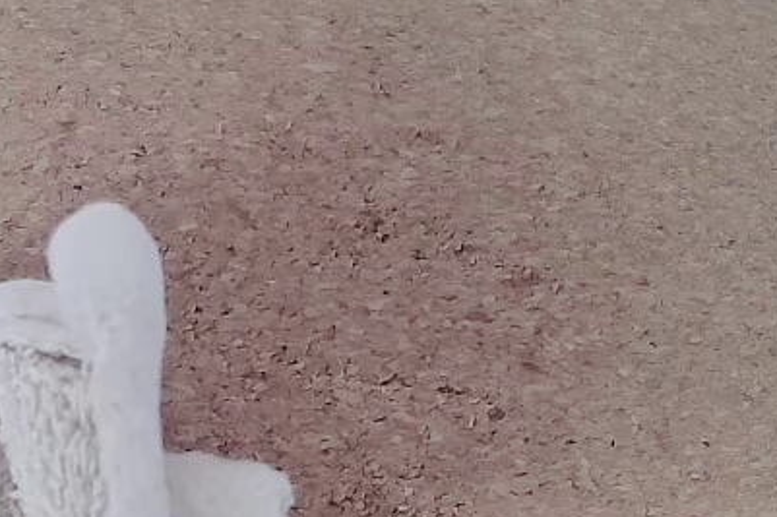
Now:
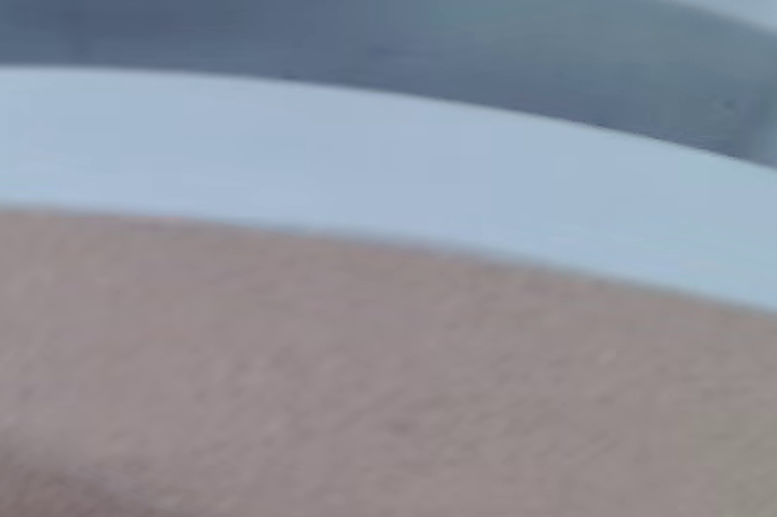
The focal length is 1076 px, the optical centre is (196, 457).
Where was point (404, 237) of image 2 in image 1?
out of view
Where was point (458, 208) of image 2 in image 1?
out of view
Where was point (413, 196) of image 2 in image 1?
out of view
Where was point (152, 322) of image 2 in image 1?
out of view
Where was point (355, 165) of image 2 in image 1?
out of view
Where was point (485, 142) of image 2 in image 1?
out of view
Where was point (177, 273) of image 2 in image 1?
out of view
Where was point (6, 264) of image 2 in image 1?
out of view
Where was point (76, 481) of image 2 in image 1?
out of view
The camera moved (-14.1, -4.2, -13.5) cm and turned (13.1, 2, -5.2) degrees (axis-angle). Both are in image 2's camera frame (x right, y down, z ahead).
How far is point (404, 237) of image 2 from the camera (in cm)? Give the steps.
In image 1: out of view, so can't triangulate
Depth by eye ~ 29.9 cm
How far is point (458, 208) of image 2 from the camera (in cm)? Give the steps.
In image 1: out of view, so can't triangulate
Depth by eye ~ 30.5 cm
